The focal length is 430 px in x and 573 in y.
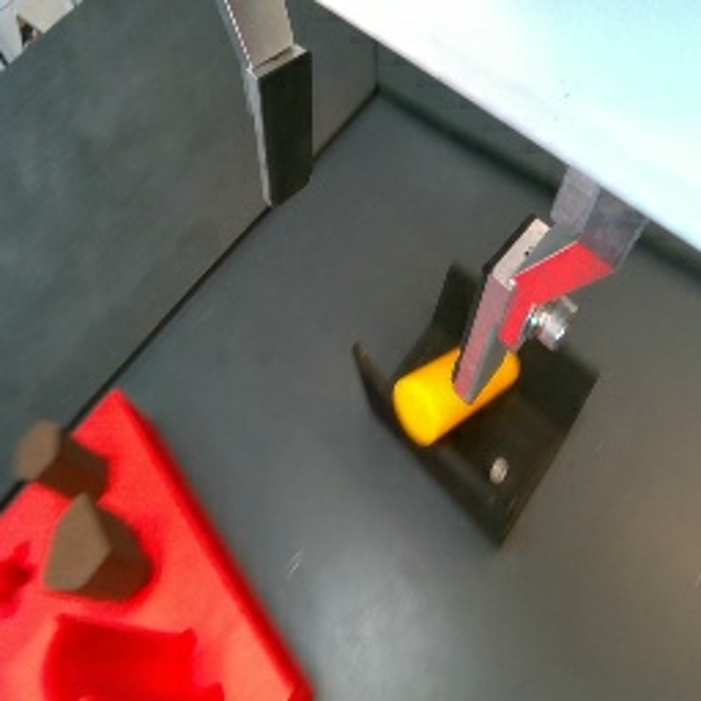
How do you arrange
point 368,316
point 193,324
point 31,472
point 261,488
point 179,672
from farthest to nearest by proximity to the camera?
point 193,324
point 368,316
point 261,488
point 31,472
point 179,672

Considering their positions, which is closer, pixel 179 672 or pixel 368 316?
pixel 179 672

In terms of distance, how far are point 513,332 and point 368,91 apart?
434mm

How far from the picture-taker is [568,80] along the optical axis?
6.4 cm

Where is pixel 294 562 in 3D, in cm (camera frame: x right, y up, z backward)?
(-3.5, -11.5, -31.2)

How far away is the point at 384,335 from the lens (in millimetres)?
369

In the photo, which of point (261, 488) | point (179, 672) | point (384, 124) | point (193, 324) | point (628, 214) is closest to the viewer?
point (628, 214)

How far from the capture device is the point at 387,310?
378mm

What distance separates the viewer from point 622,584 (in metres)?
0.261

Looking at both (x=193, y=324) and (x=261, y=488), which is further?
(x=193, y=324)

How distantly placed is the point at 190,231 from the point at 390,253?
7.85 inches

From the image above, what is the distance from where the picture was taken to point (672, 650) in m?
0.244

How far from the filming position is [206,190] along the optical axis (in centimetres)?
42.9

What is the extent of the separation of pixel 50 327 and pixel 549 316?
429 millimetres

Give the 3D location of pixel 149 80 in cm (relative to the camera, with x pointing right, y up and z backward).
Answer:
(-18.3, 19.4, -40.2)

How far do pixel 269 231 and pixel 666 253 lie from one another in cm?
35.4

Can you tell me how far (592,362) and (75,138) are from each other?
0.462 meters

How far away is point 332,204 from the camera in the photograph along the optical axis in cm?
44.3

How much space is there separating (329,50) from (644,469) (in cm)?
41.4

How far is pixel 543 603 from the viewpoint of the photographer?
267mm

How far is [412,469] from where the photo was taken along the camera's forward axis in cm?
31.9

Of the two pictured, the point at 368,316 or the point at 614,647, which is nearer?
the point at 614,647

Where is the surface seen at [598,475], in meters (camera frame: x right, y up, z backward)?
(0.174, -0.062, -0.288)
